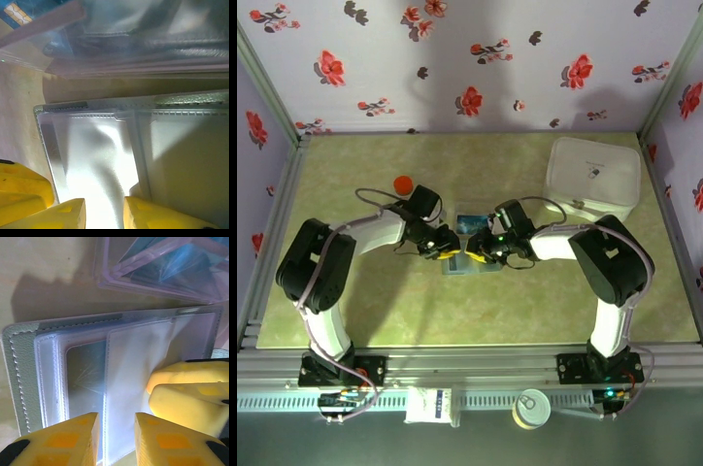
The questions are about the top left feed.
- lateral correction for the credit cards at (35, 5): left by 2.2 cm
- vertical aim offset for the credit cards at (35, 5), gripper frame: up by 7.8 cm
